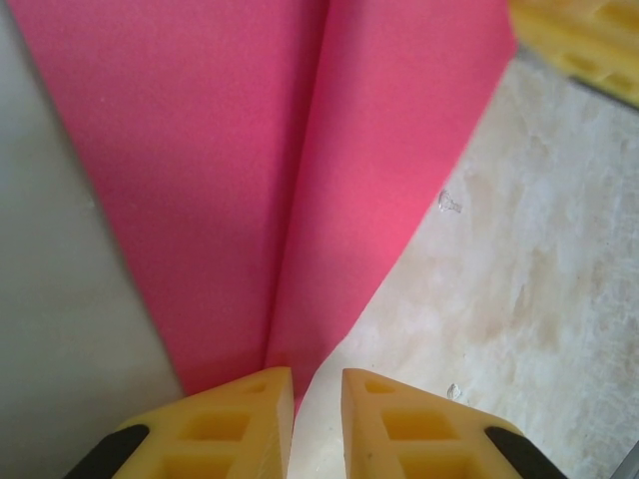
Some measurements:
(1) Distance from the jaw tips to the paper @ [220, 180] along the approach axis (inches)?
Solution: ~0.2 inches
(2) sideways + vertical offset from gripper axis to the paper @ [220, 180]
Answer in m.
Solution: left by 0.019 meters and up by 0.049 meters
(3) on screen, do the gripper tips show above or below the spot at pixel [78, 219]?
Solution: below
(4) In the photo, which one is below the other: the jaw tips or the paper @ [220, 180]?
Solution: the jaw tips
